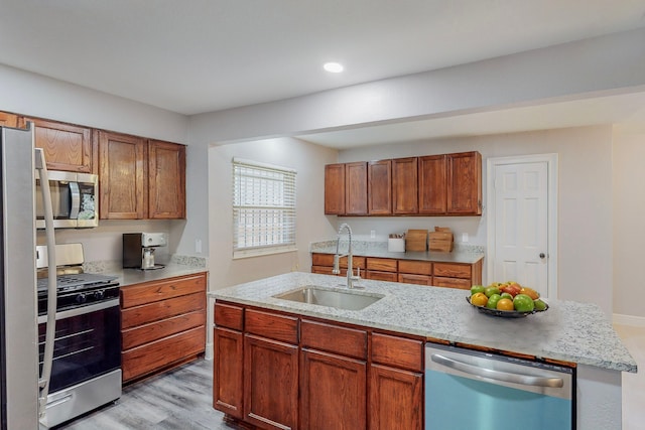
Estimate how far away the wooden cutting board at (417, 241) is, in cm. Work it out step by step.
Endpoints: (416, 229), (416, 251)
True size: about 31.5 cm
Apparent size = 251 - 229 = 22 px
Focal length: about 360 px
Depth = focal length * true size / apparent size = 360 * 31.5 / 22 = 515.5 cm
